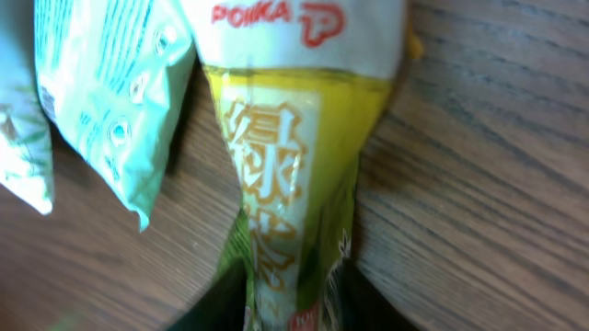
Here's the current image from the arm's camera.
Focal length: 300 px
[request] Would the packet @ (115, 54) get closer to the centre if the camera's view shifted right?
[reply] no
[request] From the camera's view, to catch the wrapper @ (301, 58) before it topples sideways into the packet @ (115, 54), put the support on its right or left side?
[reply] left
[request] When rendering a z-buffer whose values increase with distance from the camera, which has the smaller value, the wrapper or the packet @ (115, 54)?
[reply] the wrapper
